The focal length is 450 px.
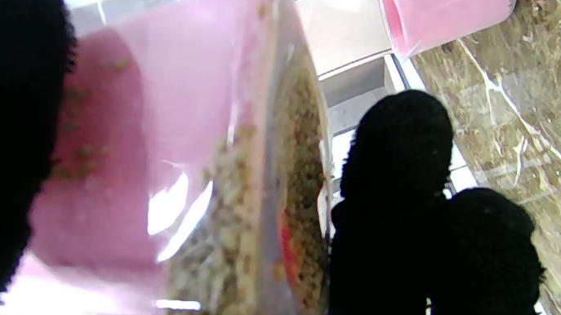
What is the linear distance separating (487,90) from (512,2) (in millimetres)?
119

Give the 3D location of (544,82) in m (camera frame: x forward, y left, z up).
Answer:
(0.348, -0.177, 0.049)

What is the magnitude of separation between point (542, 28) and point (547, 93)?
0.153 ft

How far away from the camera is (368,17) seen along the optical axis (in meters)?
0.984

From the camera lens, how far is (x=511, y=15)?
0.366 metres

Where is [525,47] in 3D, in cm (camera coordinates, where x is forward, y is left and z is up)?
(35.8, -16.9, 7.5)

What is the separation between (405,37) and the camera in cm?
36.3

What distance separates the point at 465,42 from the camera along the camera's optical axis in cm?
46.7

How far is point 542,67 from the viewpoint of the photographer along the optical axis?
13.54 inches

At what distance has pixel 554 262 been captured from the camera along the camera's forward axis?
429 mm

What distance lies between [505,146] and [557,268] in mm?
118

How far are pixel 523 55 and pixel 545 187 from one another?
0.111 m

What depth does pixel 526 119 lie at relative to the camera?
15.48 inches

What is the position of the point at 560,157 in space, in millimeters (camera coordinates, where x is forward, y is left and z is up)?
(361, -199, -3)

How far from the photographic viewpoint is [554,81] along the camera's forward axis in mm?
336

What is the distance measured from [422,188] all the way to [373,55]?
86.1 cm

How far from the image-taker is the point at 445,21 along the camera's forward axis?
35.0 cm
